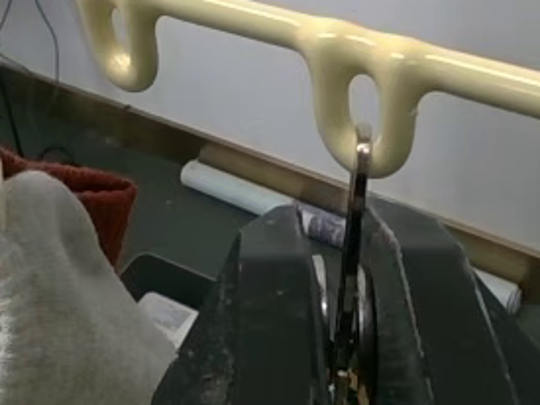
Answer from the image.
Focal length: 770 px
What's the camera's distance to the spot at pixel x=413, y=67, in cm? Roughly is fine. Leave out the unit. 10
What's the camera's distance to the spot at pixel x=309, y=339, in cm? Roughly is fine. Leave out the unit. 7
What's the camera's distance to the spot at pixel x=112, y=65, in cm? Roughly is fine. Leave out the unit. 13
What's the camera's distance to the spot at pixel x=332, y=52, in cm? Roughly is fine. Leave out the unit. 10
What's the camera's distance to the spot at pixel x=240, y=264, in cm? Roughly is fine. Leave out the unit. 8
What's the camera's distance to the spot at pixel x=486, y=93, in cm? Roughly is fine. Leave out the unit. 10
